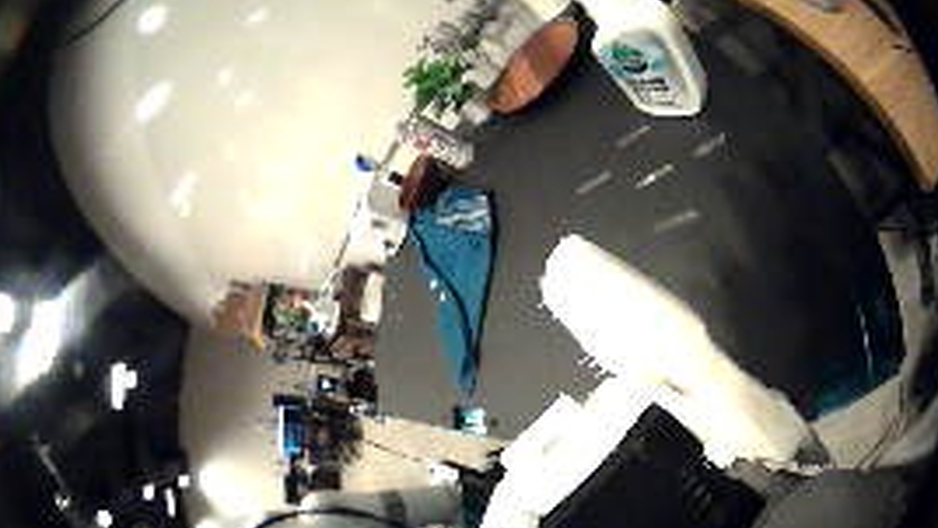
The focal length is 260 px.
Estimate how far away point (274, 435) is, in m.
3.289
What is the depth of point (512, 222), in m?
0.456
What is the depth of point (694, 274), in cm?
20.7
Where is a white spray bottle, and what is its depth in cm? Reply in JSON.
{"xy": [645, 50], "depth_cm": 17.5}
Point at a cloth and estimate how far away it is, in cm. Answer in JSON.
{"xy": [453, 229], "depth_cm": 54.2}
